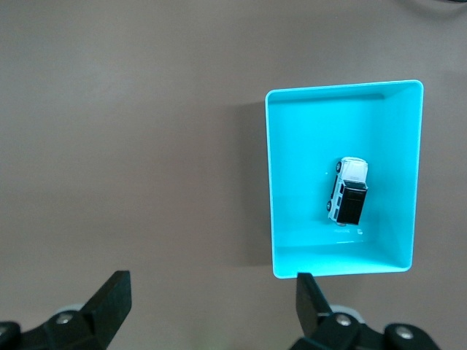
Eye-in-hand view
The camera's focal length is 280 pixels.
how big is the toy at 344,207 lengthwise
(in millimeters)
~130 millimeters.
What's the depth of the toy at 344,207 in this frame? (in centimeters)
~52.5 centimeters.
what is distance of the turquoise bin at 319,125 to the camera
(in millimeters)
~542 millimeters.
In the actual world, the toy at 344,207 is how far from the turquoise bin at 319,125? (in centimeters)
~16.2 centimeters.
